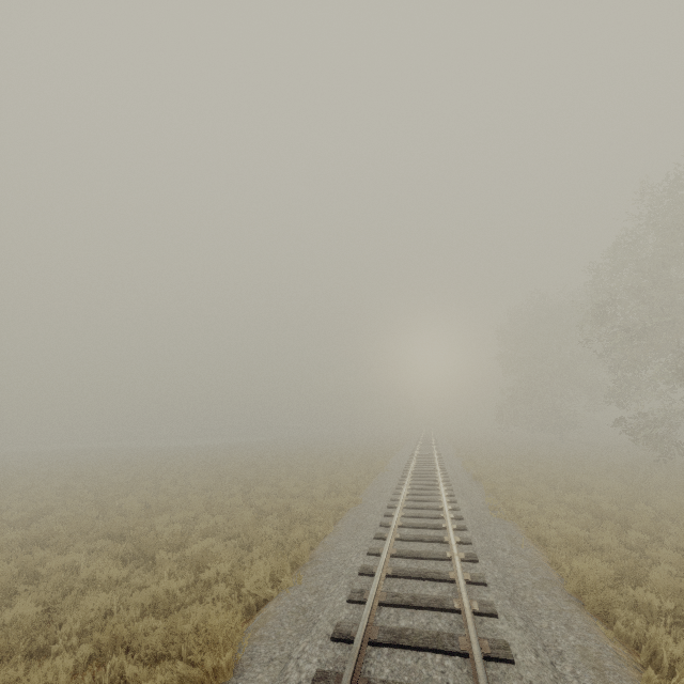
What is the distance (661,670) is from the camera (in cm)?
488

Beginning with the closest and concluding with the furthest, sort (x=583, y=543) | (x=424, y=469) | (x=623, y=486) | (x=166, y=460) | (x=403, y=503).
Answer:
1. (x=583, y=543)
2. (x=403, y=503)
3. (x=623, y=486)
4. (x=424, y=469)
5. (x=166, y=460)

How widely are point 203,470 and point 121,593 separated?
1684 cm

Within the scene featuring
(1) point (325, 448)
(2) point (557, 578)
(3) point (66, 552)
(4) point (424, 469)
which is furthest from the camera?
(1) point (325, 448)

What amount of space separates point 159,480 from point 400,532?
56.8ft

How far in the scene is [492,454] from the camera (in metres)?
30.0

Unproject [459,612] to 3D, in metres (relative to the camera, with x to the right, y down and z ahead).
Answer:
(1.93, 4.47, 5.64)

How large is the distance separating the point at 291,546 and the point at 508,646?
6.51 metres

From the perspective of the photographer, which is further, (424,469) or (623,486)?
(424,469)

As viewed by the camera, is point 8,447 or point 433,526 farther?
point 8,447

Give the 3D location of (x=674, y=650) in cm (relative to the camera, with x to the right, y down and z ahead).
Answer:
(479, 444, 493)

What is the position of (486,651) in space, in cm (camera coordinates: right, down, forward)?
(196, 419, 464)

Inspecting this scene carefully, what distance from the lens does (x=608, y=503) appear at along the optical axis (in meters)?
12.5

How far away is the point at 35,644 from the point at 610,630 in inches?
394

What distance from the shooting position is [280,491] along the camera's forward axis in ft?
52.8

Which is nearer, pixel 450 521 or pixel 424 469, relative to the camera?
pixel 450 521

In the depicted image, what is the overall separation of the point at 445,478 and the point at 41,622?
52.3 ft

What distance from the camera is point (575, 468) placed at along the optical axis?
21.7 metres

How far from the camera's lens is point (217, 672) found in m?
4.56

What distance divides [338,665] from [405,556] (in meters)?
3.72
